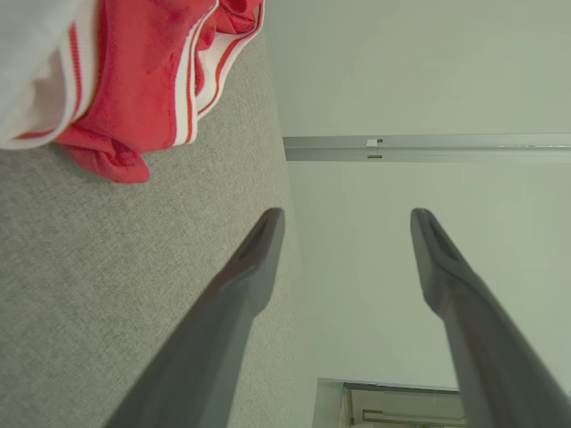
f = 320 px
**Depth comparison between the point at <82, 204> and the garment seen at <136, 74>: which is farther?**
the point at <82, 204>

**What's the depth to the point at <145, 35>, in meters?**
0.122m

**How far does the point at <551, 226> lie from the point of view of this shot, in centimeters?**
70.7cm

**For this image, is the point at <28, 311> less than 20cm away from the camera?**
yes

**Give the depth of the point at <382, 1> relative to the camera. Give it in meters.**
0.554m

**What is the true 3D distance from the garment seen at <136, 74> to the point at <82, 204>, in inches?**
2.5in

